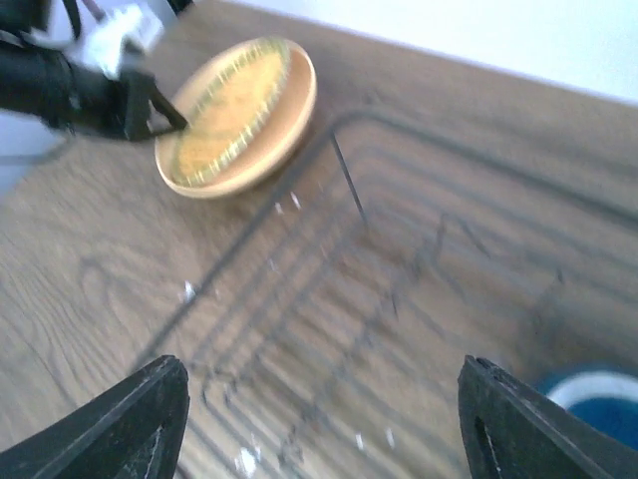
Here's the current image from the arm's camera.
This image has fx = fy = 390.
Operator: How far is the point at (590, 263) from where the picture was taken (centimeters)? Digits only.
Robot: 30.3
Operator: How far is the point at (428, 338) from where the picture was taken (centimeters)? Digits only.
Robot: 30.9
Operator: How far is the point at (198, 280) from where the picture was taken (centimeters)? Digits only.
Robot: 38.7
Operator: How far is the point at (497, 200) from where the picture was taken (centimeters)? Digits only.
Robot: 34.5
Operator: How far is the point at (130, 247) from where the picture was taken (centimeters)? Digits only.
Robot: 42.6
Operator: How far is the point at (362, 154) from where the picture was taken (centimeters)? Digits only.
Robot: 40.3
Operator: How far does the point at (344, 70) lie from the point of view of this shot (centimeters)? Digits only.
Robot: 46.4
